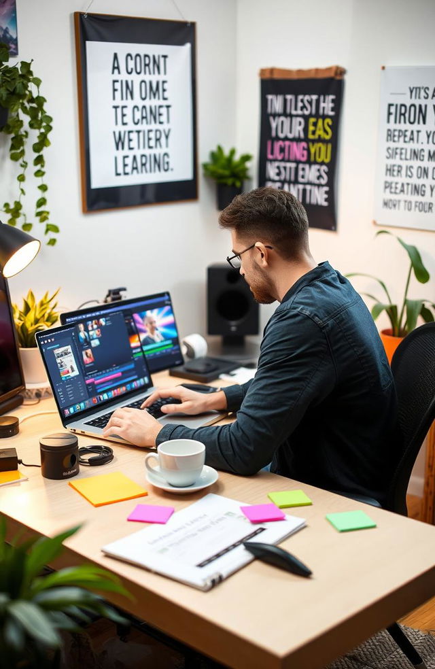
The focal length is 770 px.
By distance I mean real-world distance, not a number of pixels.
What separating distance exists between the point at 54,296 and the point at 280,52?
160 cm

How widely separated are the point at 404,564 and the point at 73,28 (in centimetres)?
226

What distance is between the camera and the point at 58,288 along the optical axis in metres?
2.98

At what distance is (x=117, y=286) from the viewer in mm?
3246

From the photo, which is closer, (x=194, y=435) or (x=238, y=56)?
(x=194, y=435)

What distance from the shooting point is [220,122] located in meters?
3.55

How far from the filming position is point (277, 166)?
351 cm

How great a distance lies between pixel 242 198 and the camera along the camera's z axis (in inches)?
82.7

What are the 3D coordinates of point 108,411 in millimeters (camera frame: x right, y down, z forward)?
(-337, 238, 2371)

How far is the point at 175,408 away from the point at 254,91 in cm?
188

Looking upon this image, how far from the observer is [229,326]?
3508 mm

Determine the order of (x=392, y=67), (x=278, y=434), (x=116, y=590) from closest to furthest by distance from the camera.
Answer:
1. (x=116, y=590)
2. (x=278, y=434)
3. (x=392, y=67)

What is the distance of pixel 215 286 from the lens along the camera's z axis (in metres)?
3.47

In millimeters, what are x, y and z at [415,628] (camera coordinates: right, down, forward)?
(646, 959, 2508)

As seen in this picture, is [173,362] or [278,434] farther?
[173,362]

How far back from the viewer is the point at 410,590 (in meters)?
1.48

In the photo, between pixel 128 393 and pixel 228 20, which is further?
pixel 228 20

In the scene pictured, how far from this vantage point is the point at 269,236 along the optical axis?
207 centimetres

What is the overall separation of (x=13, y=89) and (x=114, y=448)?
1.24m

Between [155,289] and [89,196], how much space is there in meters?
0.57

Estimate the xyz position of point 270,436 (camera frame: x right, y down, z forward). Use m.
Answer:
(0.13, 0.24, 1.84)

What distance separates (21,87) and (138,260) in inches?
38.0

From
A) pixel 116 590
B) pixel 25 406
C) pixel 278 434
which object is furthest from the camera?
pixel 25 406
